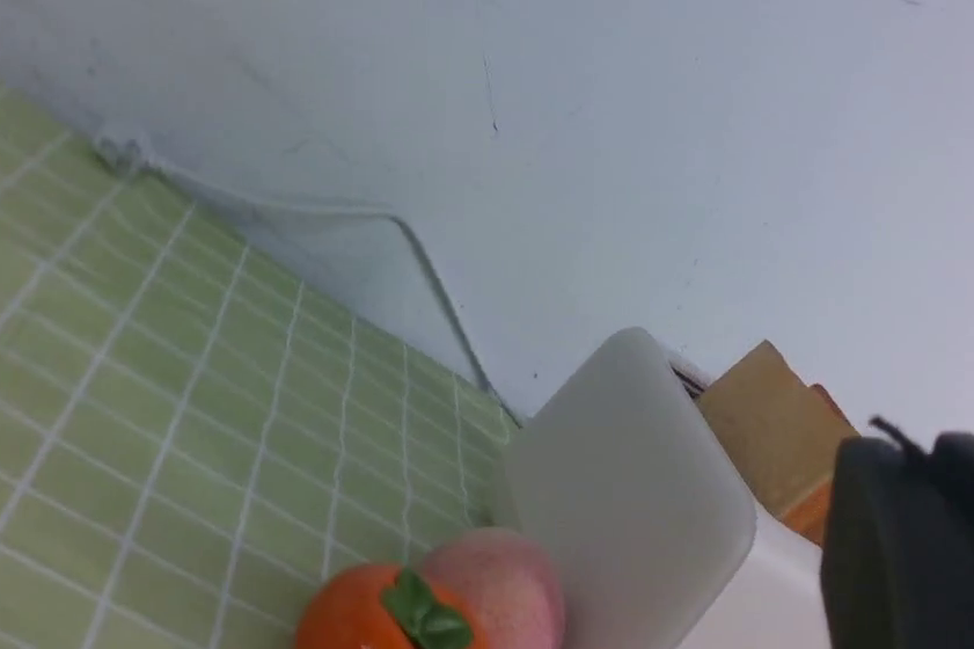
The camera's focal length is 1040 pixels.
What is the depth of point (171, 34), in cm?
71.4
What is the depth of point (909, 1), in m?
0.734
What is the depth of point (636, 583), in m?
0.507
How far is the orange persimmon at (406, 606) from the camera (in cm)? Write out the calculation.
Actual size ≈ 6.6 cm
Endpoints: (307, 606), (466, 606)
Size in the image = 466 − 307 = 159 px
Depth = focal length × actual size / size in the image = 1040 × 6.6 / 159 = 43.2 cm
